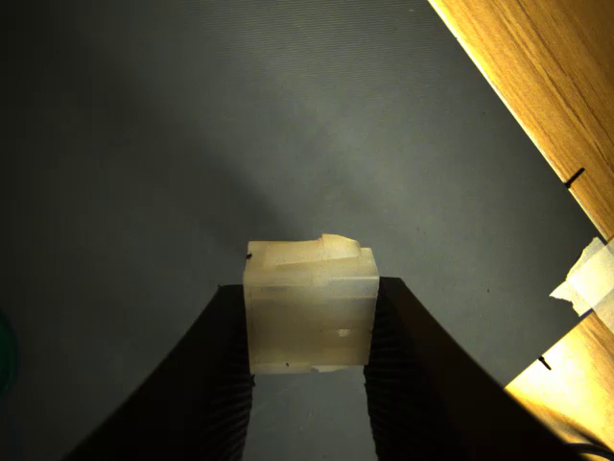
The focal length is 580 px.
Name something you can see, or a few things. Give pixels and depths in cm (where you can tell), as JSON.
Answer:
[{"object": "lid", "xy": [4, 351]}, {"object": "white terminal", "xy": [309, 312], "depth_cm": 12.0}]

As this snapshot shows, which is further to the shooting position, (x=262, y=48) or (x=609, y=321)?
(x=609, y=321)

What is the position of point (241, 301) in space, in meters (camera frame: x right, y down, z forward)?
(-0.013, 0.014, 0.117)

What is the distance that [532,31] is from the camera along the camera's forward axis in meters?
0.25

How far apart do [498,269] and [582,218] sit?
47 mm

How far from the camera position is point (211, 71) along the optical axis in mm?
228

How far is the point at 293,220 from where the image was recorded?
0.838 feet

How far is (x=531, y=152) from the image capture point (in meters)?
0.27

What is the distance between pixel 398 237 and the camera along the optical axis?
10.52 inches

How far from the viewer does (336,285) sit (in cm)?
11.7

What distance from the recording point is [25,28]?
0.21 metres

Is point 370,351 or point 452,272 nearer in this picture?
point 370,351

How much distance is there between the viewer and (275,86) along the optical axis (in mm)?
235

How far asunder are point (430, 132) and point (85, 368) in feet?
0.60

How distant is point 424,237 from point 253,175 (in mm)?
85

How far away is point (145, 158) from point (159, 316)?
71 mm

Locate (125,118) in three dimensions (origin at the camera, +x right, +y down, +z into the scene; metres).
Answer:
(-0.071, -0.044, 0.229)

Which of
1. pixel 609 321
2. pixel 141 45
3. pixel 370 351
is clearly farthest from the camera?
pixel 609 321
